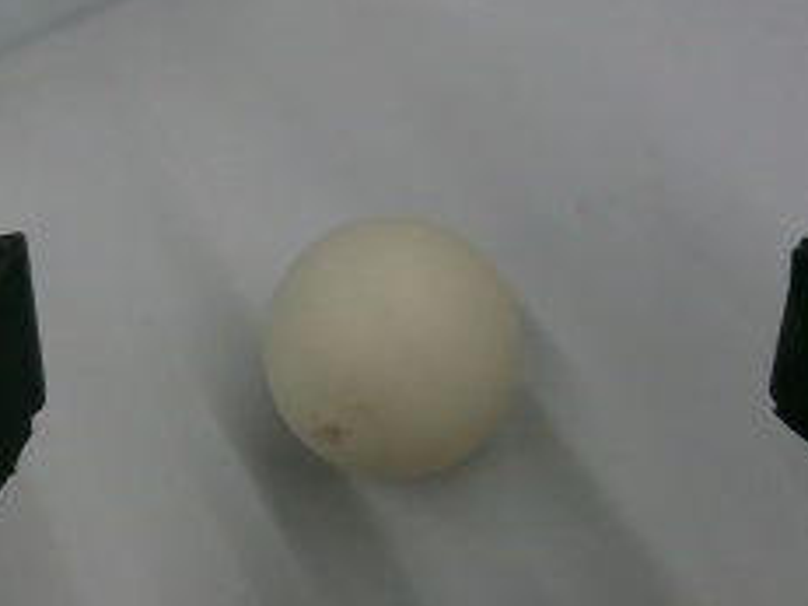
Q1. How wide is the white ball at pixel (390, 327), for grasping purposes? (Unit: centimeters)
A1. About 3.6 cm, judging by the image.

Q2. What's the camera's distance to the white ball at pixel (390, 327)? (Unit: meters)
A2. The white ball at pixel (390, 327) sits about 0.102 m away.

